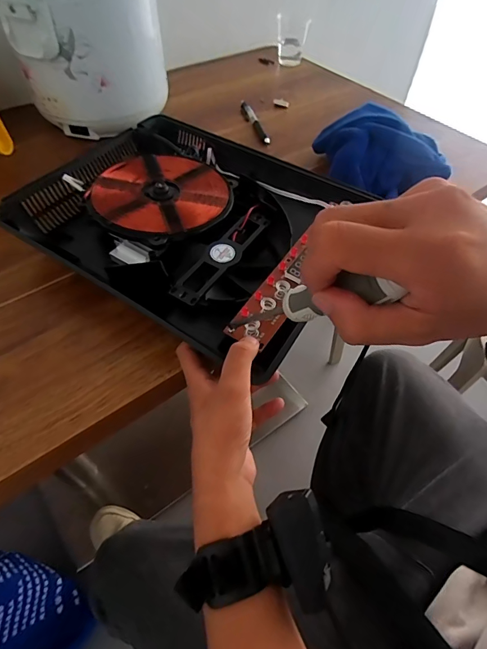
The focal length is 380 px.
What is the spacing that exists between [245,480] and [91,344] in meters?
0.196

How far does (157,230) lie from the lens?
1.291ft

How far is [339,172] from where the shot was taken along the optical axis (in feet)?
1.723

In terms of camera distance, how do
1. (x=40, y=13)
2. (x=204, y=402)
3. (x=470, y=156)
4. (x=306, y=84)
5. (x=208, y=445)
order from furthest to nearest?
(x=306, y=84) → (x=470, y=156) → (x=40, y=13) → (x=204, y=402) → (x=208, y=445)

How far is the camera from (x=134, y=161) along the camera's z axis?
479mm

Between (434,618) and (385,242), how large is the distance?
1.179 ft

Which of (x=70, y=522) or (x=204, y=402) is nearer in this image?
(x=204, y=402)

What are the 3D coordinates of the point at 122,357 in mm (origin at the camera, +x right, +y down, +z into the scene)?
(-113, 31, 360)

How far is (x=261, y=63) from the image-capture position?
0.851 meters

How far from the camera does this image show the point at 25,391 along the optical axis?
0.338 m

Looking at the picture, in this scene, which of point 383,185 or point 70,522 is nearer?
point 383,185

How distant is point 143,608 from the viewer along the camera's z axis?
40.3cm

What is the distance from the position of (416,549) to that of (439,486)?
8.7 centimetres

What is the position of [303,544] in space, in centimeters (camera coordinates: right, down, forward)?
(4.1, 14.8, 25.1)

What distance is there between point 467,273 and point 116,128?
595 millimetres

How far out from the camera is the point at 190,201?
43.5 centimetres

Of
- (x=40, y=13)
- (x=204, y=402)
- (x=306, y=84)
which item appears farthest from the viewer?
(x=306, y=84)

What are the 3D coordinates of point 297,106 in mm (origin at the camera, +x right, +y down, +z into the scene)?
(96, -390, 693)

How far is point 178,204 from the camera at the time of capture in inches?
16.88

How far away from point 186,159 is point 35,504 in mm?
893

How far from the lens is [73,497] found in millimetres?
955

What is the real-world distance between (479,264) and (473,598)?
1.152ft

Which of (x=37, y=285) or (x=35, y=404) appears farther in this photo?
(x=37, y=285)
